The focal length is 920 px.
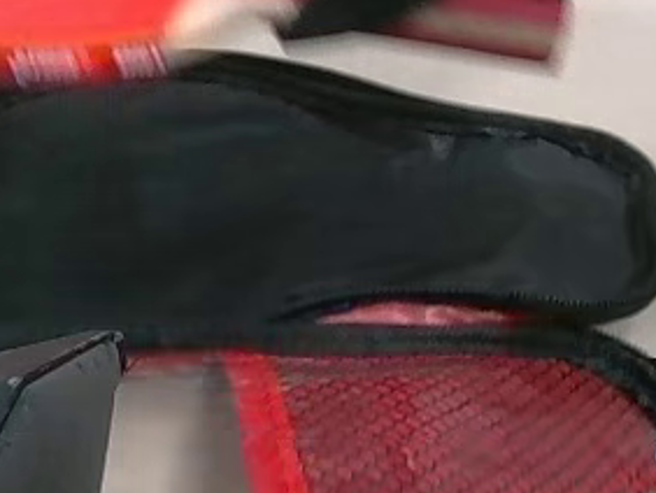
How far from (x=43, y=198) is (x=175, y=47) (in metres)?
0.101

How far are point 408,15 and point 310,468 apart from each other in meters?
0.127

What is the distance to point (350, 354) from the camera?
0.239 metres

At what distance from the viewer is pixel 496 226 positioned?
296 millimetres

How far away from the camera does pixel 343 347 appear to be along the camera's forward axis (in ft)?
0.791

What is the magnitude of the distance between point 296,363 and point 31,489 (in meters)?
0.164

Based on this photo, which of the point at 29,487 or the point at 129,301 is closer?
the point at 29,487

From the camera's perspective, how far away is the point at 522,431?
0.214m

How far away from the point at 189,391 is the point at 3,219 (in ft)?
0.348

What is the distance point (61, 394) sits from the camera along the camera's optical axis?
3.31 inches

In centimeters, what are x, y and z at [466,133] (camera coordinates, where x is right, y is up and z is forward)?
(5.0, 4.1, 33.2)

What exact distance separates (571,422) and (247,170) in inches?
6.17

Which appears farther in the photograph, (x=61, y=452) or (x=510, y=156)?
(x=510, y=156)

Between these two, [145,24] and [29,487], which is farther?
[145,24]

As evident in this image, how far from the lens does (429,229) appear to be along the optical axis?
0.299 meters

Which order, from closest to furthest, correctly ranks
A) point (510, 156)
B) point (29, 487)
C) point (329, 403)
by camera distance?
point (29, 487) < point (329, 403) < point (510, 156)

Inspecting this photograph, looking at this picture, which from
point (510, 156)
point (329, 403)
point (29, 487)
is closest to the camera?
point (29, 487)

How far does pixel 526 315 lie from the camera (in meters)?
0.253

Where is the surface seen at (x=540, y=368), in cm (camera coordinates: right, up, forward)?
(5.4, -3.1, 23.3)

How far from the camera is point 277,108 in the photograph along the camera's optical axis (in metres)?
0.353

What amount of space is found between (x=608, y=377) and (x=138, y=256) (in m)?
0.150

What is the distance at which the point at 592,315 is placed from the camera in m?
0.254

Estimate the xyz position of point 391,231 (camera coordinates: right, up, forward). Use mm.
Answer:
(21, 5, 299)
